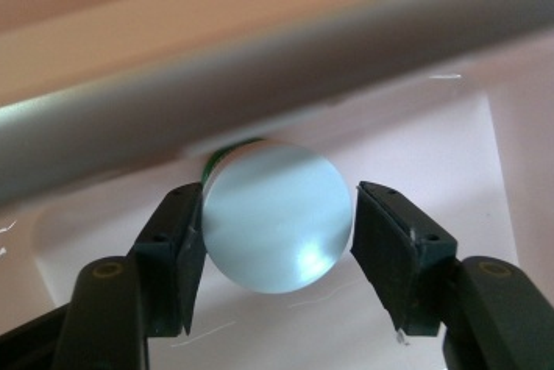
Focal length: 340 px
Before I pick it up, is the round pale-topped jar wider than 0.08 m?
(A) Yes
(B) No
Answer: B
